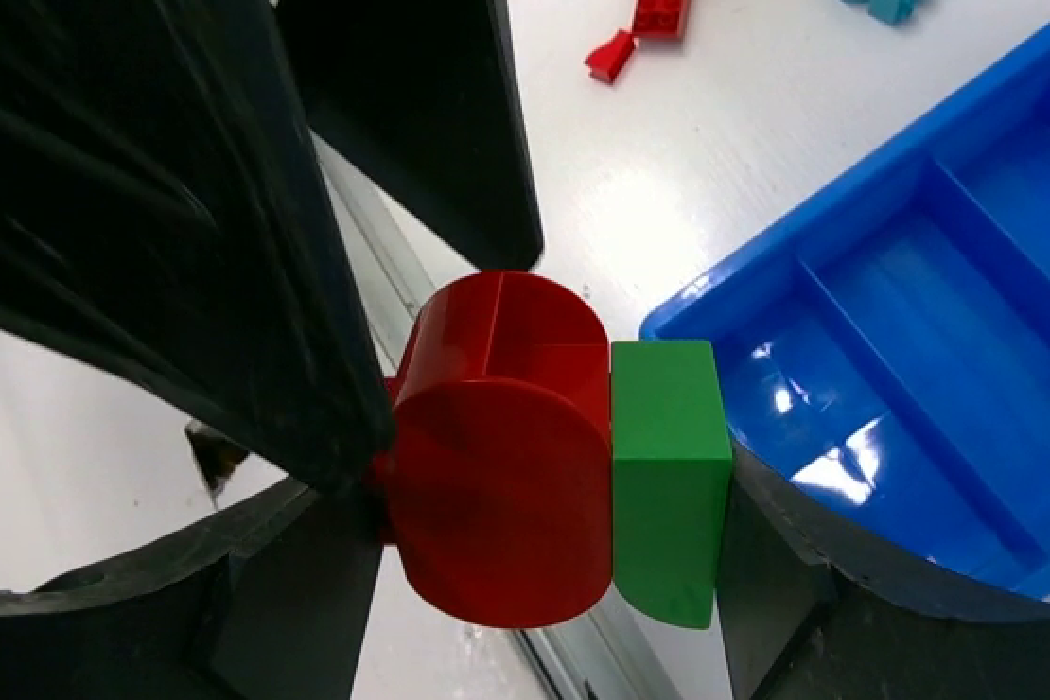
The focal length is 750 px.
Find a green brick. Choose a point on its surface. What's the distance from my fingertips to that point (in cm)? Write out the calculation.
Where the fingertips would meet: pixel (545, 449), depth ≈ 14.9 cm
Green brick: pixel (668, 473), depth ≈ 11.7 cm
Forward = object depth - fingertip depth = 11.7 - 14.9 = -3.2 cm
Right of the fingertips ≈ 2.1 cm
Down from the fingertips ≈ 0.0 cm
Straight-line distance = √(forward² + right² + down²) = √((-3.2)² + 2.1² + 0.0²) = 3.8 cm
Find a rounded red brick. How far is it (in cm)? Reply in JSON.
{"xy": [500, 456], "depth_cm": 11.4}
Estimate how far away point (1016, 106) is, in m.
0.38
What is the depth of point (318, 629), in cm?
10.7
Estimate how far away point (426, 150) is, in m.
0.15
